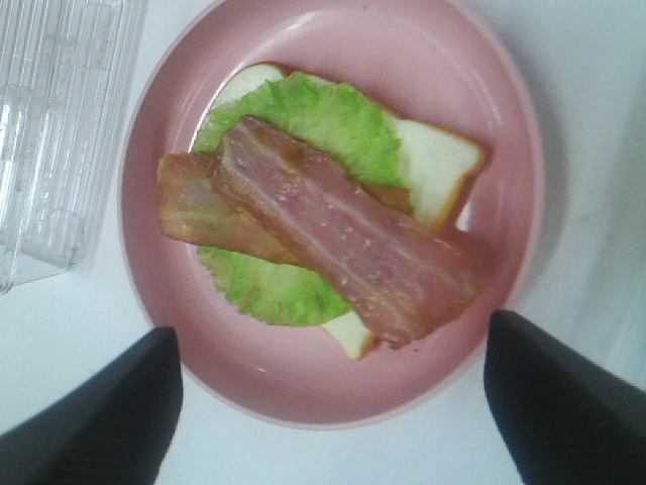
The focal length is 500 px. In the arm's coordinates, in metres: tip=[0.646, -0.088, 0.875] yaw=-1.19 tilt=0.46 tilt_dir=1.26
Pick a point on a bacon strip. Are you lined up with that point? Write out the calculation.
Bacon strip: pixel (407, 280)
Going straight down, the gripper lands at: (397, 283)
Error right in the image ~ 0.004 m
Error up in the image ~ 0.002 m
Image right, in the arm's axes = (cos(yaw), sin(yaw)) = (cos(-1.19), sin(-1.19)) = (0.372, -0.928)
Image up, in the arm's axes = (-sin(yaw), cos(yaw)) = (0.928, 0.372)
Move = error right * image right + error up * image up = 0.004 * (0.372, -0.928) + 0.002 * (0.928, 0.372) = (0.003, -0.003) m
Target = tip + move = (0.646, -0.088) + (0.003, -0.003) = (0.649, -0.091) m
Distance to move = sqrt(0.003**2 + (-0.003)**2) = 0.004 m
Lined up (within 0.02 m)? 0.004 < 0.02, so yes
